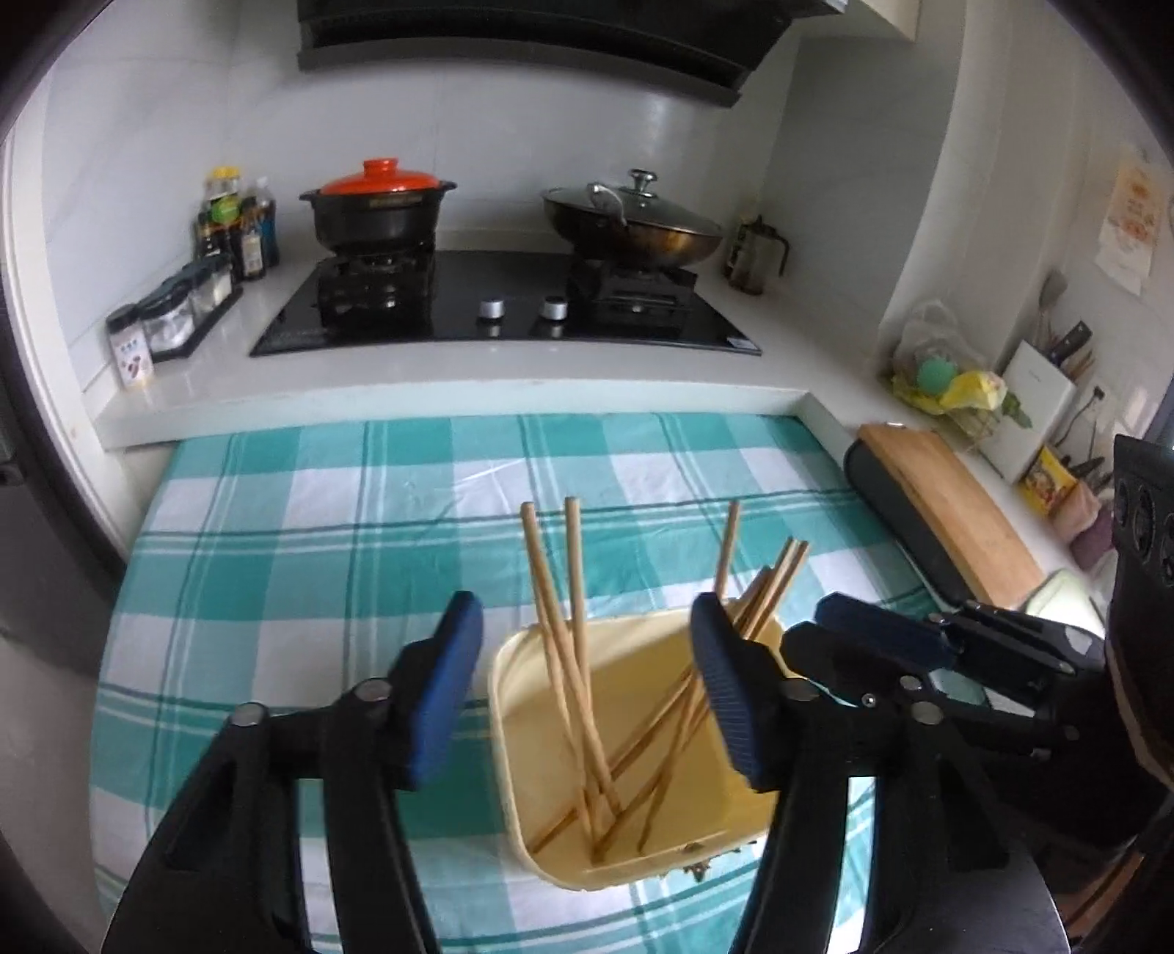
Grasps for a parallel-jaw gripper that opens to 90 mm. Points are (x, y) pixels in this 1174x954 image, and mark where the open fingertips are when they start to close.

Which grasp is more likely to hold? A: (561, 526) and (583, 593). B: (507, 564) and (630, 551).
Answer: A

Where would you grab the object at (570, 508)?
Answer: [[553, 511], [592, 612]]

